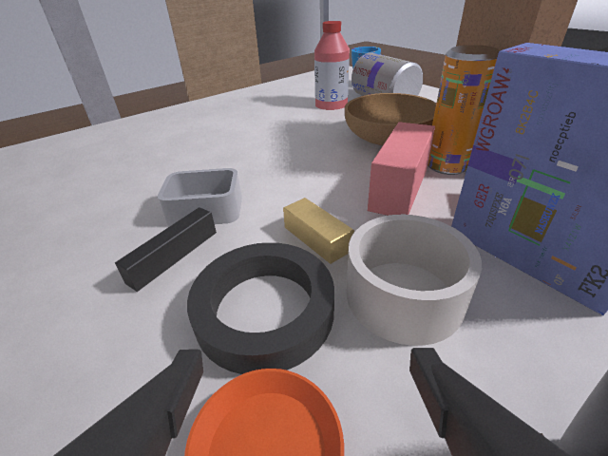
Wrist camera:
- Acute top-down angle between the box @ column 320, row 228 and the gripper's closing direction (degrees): 53
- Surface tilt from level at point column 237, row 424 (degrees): 0
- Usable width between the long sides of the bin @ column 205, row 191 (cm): 5.1
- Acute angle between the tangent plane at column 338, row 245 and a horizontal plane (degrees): 90
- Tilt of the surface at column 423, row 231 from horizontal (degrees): 90
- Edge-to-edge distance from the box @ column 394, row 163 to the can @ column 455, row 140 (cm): 0.4
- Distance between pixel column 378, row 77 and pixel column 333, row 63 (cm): 8.0
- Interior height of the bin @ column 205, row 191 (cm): 2.9
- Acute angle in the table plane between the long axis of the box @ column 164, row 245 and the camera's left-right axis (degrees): 56
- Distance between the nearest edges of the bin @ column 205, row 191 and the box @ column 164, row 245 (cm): 0.5
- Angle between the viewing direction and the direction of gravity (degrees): 52
